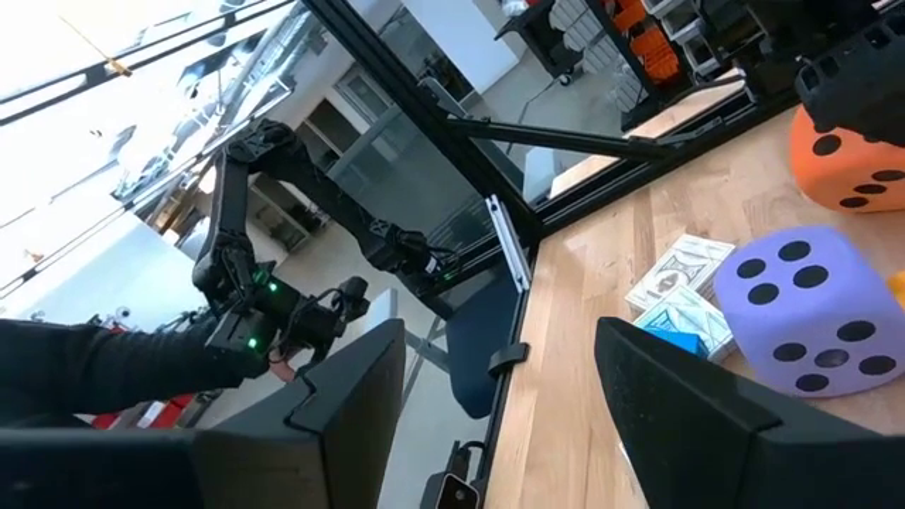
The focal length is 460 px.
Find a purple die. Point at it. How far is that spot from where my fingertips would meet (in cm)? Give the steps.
Where the fingertips would meet: at (499, 335), depth ≈ 10.9 cm
Purple die: at (815, 317), depth ≈ 25.2 cm
Ahead = object depth - fingertip depth = 25.2 - 10.9 = 14.3 cm
Right of the fingertips ≈ 19.0 cm
Down from the fingertips ≈ 1.5 cm
Distance = √(ahead² + right² + down²) = √(14.3² + 19.0² + 1.5²) = 23.8 cm
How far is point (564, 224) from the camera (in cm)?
69.8
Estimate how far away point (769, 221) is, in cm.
42.0
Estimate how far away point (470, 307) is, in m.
1.395
